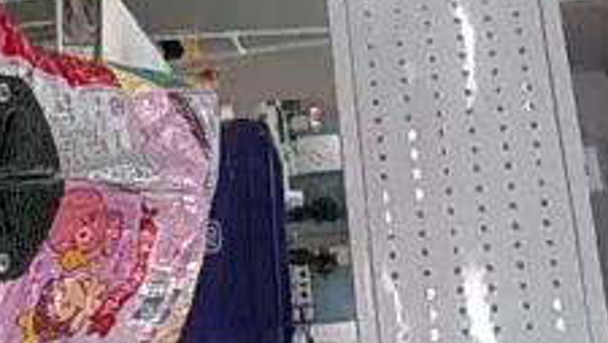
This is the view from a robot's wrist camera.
Could you estimate how far pixel (276, 287) is from the camera?
[A] 1.27 metres [B] 1.94 metres
-> A
Of pixel (314, 120) and pixel (576, 133), which one is farther from the camera?
[A] pixel (314, 120) [B] pixel (576, 133)
-> A
Is pixel (222, 166) more remote from the camera than pixel (352, 85)?
[A] Yes [B] No
-> A
Between pixel (136, 58) and pixel (276, 287), how far is it?
[A] 0.68 metres [B] 0.29 metres [C] 0.44 metres [D] 0.19 metres
-> A
Work out how far pixel (136, 58) is from the camera's viewpoint.
[A] 2.52 metres [B] 1.47 metres
-> B
please estimate depth for pixel (555, 36)
[A] 0.28 metres [B] 0.51 metres
-> B
If I drew a straight line from pixel (576, 133) to pixel (222, 166), how long would it be?
[A] 0.95 metres [B] 5.27 metres [C] 2.98 metres [D] 1.68 metres
-> A
